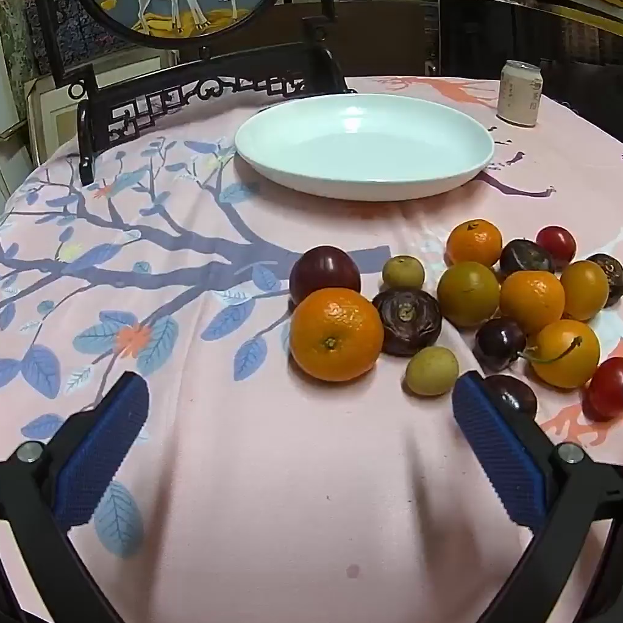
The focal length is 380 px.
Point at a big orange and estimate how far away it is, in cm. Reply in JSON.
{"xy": [337, 330], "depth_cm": 16.7}
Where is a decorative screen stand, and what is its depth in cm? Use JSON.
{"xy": [114, 114], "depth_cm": 43.6}
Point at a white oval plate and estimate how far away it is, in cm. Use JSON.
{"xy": [367, 148], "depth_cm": 37.8}
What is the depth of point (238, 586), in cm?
10.7
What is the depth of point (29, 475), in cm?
5.5
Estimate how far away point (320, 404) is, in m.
0.173
